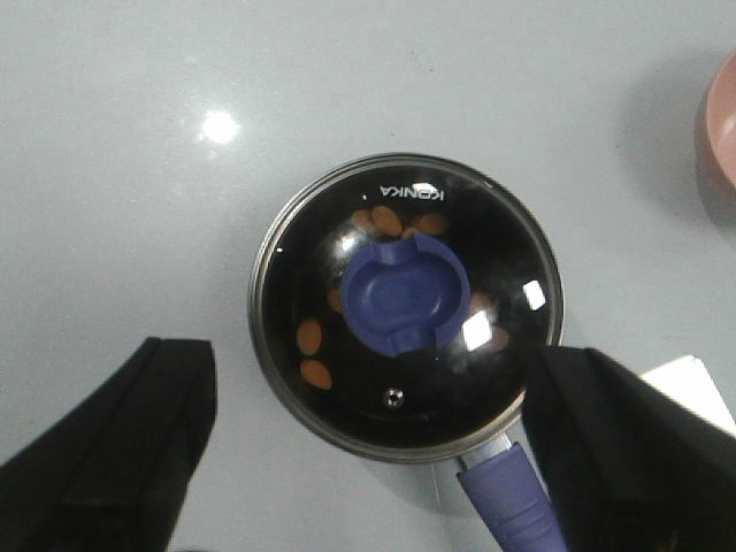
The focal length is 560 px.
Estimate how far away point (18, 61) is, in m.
0.440
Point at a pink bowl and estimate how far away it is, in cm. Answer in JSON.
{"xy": [717, 115], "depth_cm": 35.0}
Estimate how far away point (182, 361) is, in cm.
9.6
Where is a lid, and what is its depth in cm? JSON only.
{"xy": [405, 269], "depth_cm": 26.7}
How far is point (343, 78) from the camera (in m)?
0.424
